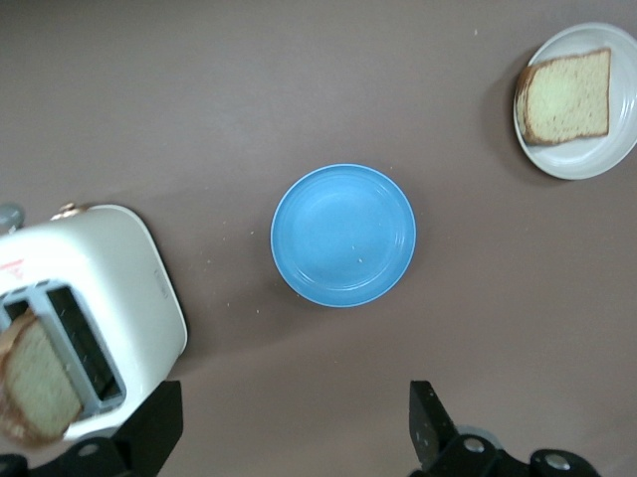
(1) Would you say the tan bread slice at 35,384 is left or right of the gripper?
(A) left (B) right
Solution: (A)
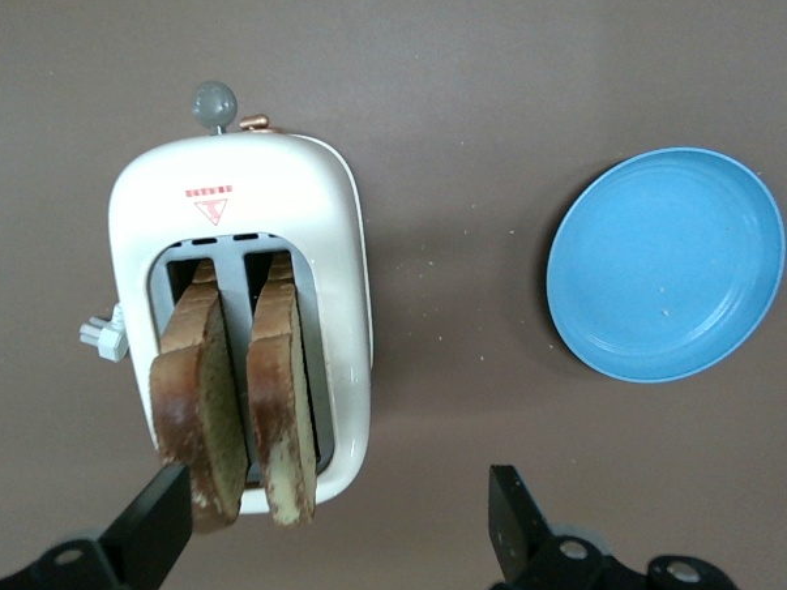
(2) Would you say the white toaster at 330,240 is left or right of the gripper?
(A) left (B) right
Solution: (A)
